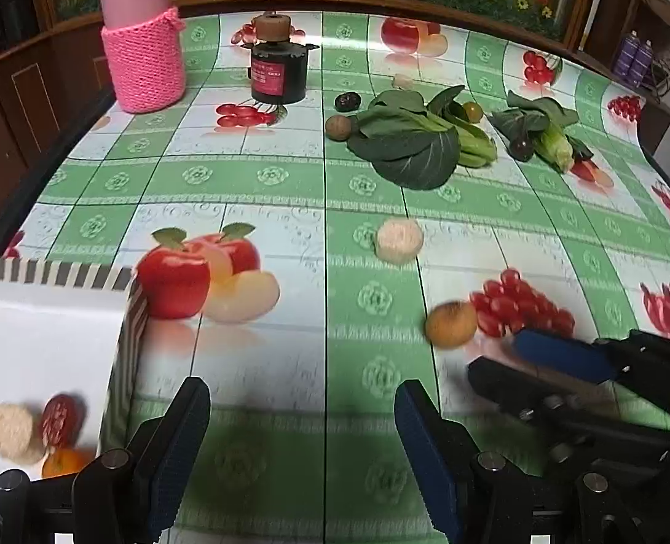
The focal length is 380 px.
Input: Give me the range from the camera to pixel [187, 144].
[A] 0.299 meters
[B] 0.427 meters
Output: [A] 0.299 meters
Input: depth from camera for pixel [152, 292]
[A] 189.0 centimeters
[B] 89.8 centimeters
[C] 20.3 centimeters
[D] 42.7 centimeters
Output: [C] 20.3 centimeters
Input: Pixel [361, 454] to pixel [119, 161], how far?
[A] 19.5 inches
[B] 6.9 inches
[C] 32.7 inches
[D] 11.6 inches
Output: [D] 11.6 inches
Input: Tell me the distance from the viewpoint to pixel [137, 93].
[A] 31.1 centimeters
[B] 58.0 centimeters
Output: [A] 31.1 centimeters
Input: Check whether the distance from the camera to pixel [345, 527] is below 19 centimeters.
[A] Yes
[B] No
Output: [A] Yes
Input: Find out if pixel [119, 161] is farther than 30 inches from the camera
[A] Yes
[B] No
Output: [B] No
